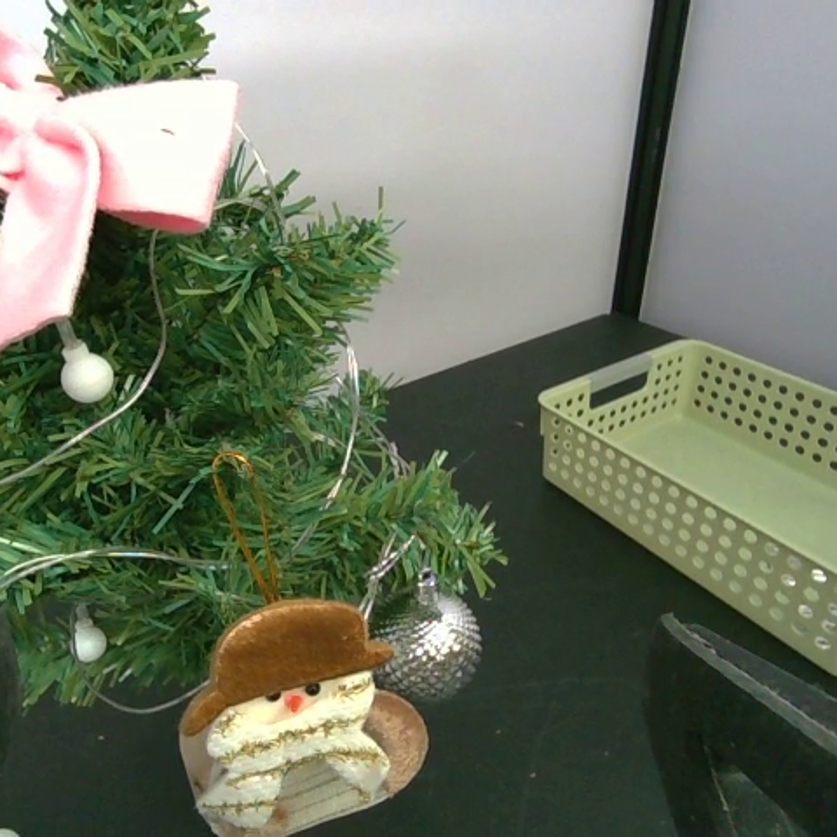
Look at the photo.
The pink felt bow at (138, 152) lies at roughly 166 millimeters from the camera.
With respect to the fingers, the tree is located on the left.
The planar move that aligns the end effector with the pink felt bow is 49 millimeters left and 59 millimeters up.
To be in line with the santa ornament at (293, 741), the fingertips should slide 12 millimeters left.
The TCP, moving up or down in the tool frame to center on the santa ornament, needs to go 104 millimeters down.
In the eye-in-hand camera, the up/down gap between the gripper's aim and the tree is 15 millimeters up.
